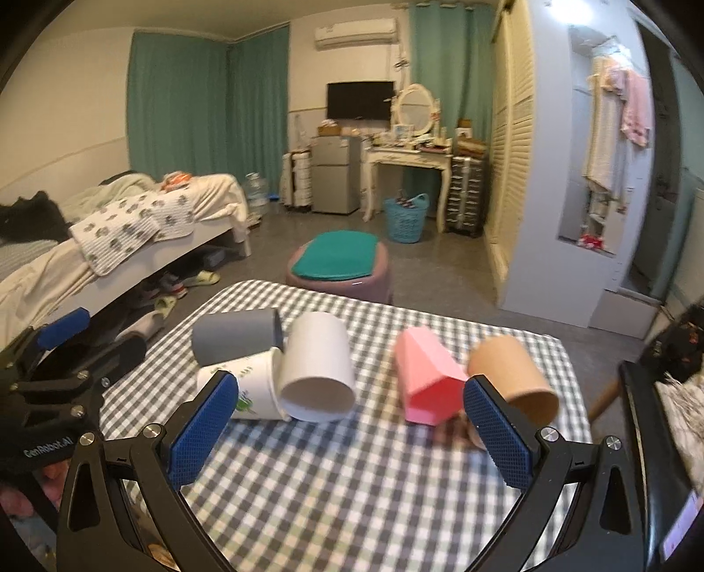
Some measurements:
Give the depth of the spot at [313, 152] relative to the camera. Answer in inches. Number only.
93.6
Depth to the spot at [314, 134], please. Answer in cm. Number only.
263.2
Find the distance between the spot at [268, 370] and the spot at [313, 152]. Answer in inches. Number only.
103.5
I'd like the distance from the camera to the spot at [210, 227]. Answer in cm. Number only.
139.9
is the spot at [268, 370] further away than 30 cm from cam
no
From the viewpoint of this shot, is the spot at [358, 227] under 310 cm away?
yes
